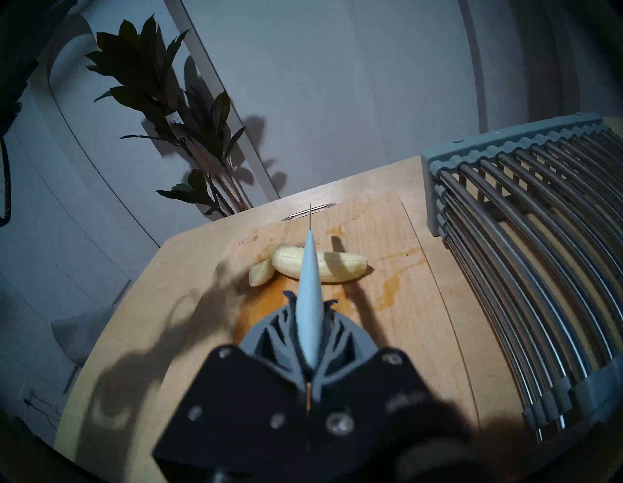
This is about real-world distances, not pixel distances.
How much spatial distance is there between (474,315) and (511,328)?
47 millimetres

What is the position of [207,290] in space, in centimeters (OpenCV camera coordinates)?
(-12.8, 6.3, 29.4)

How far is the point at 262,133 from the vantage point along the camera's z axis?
1.454 m

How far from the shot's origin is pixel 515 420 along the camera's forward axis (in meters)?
0.105

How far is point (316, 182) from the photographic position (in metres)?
1.642

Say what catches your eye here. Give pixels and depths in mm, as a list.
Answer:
- knife (307, 296): 107 mm

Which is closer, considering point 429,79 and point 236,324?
point 236,324

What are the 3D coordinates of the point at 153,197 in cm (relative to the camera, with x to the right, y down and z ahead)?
(-122.0, -34.4, 175.2)

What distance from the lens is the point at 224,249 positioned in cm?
39.2

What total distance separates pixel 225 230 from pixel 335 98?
1.206 metres

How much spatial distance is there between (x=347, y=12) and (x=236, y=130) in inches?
34.45

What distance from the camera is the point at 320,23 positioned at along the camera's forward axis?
105.7cm

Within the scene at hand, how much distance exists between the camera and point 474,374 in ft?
0.454

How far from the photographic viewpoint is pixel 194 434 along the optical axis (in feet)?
0.162

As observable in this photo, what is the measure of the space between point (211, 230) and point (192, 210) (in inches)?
59.99

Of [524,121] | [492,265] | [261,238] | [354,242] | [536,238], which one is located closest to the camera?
[536,238]

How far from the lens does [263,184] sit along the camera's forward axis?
1521mm

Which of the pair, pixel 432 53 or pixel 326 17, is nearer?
pixel 432 53
